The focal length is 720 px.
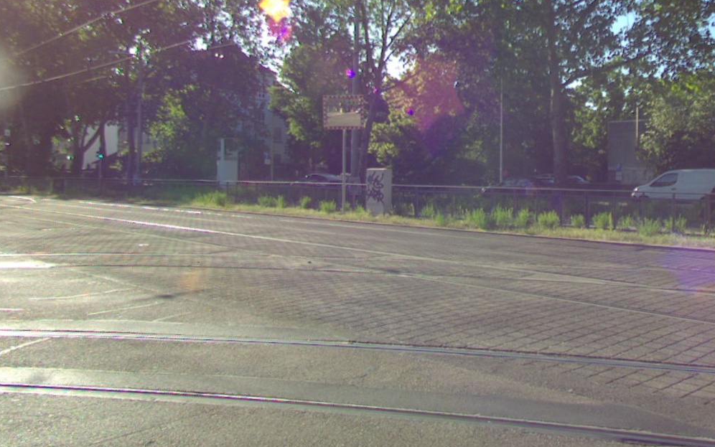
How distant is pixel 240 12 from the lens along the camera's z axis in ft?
165

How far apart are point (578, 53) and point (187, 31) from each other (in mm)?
28191

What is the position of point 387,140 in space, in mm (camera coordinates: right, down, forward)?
(2541, -6535, 58710)

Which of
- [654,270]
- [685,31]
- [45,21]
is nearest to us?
[654,270]

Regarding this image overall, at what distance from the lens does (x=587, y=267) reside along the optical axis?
1053 cm

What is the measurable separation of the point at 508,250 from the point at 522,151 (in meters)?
43.0

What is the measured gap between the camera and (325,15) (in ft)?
123

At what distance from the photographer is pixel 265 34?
43.0 meters

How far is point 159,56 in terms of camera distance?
6099 cm

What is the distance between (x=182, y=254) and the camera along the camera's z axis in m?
13.3

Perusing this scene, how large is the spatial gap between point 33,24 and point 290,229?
5089 centimetres

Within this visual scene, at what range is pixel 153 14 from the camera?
160 ft

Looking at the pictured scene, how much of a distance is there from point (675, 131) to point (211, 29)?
31402 millimetres

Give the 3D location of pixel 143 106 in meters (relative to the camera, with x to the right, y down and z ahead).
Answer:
(-16.53, -9.10, 59.08)

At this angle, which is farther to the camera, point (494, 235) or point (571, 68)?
point (571, 68)

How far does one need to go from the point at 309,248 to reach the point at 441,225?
14.7ft

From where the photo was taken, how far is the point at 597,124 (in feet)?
236

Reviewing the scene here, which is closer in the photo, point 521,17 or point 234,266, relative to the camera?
point 234,266

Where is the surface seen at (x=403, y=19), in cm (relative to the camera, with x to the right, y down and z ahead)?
(236, -1010, 3578)

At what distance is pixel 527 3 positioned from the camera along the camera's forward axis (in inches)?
1152

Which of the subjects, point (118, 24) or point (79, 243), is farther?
point (118, 24)

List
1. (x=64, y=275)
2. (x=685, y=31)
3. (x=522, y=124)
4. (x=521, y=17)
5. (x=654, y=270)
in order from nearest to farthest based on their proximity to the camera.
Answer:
(x=654, y=270), (x=64, y=275), (x=685, y=31), (x=521, y=17), (x=522, y=124)

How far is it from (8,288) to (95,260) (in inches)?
109
